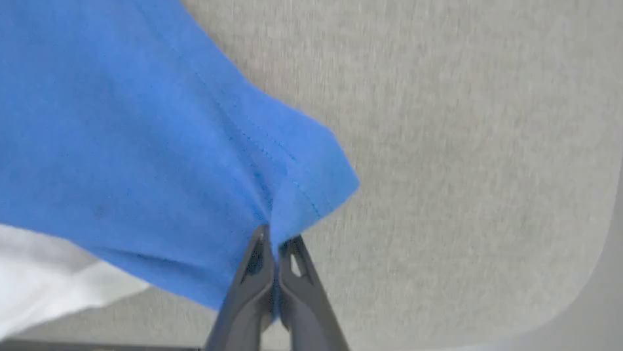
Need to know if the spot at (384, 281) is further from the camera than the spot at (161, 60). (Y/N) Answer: Y.
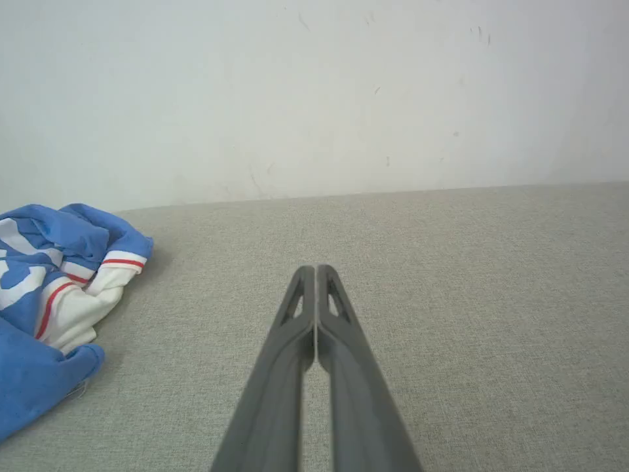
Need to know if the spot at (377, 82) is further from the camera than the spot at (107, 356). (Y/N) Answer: Y.
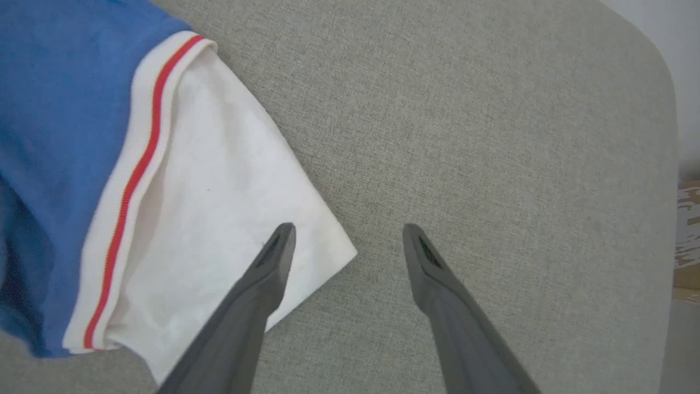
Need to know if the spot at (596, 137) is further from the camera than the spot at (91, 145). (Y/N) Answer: Y.
